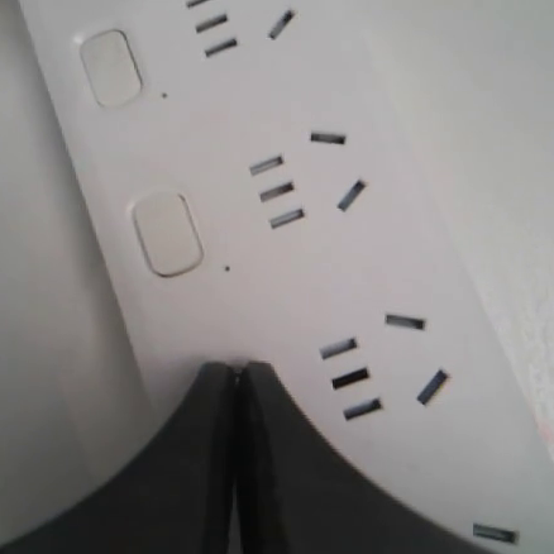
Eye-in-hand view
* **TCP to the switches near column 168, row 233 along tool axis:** 31 millimetres
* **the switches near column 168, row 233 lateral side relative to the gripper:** left
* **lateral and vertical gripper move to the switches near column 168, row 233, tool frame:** left 14 millimetres / up 32 millimetres
